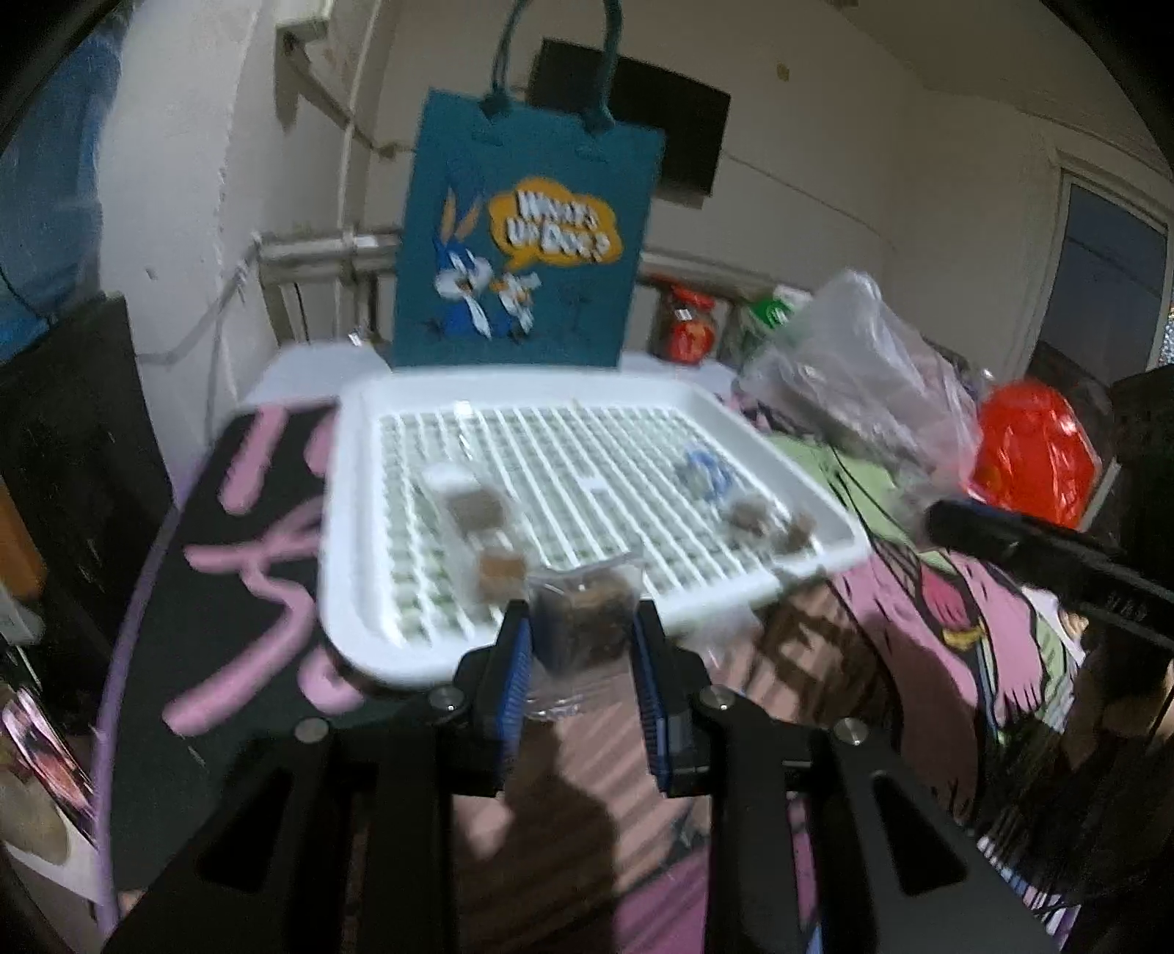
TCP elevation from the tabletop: 7.2 cm
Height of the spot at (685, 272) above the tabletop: 12.0 cm
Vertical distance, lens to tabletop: 17.5 cm
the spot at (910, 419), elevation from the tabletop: 7.0 cm
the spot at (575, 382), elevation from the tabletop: 2.9 cm
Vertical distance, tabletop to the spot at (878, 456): 1.9 cm
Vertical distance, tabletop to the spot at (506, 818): 0.0 cm
